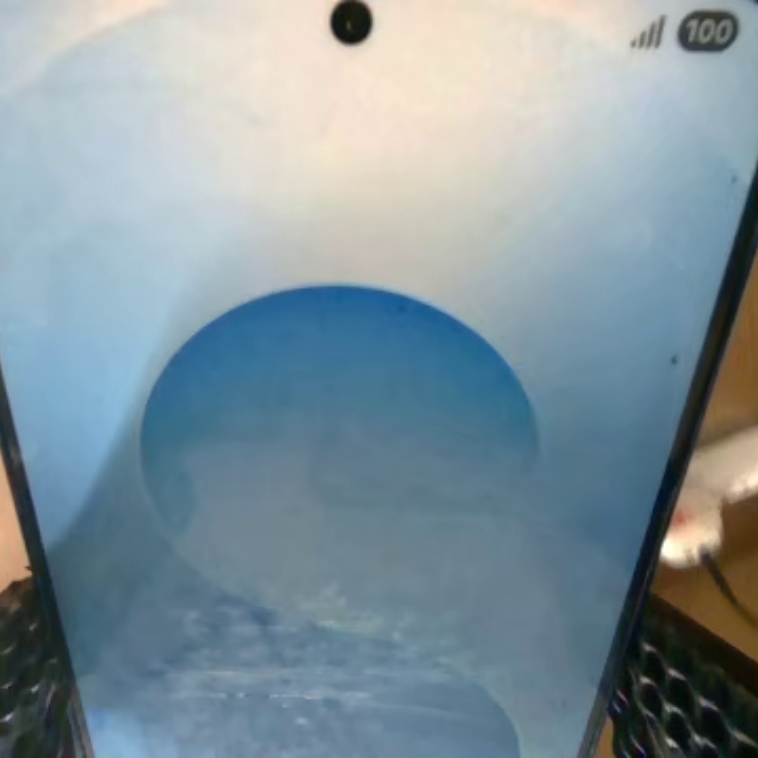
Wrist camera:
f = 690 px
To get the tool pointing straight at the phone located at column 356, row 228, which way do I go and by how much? Right by 0.2 centimetres, up by 5.7 centimetres
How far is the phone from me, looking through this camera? 6.3 centimetres
